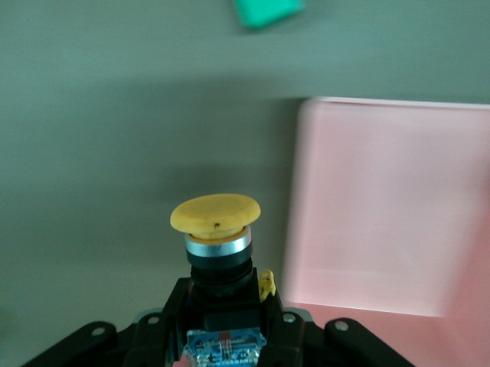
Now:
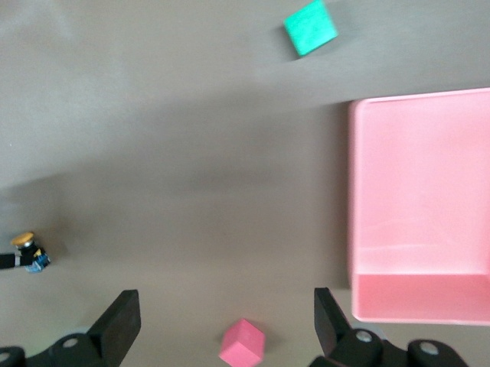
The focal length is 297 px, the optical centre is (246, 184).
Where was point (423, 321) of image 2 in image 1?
out of view
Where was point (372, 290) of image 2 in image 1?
hidden
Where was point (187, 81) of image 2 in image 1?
[109, 43]
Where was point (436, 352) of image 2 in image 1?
on the gripper
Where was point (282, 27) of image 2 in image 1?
out of view
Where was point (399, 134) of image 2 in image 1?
[364, 147]
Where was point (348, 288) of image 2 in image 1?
hidden
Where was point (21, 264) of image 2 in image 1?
out of view
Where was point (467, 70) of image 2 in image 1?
[454, 79]
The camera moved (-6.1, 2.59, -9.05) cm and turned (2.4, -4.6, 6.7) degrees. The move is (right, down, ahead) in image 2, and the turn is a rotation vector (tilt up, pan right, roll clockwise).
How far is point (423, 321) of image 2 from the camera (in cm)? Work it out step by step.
Same point in image 1: out of view, so can't triangulate
Depth by eye ≈ 43.0 cm
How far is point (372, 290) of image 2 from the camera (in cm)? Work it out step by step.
Same point in image 1: hidden, so can't triangulate
Depth by eye ≈ 49.0 cm
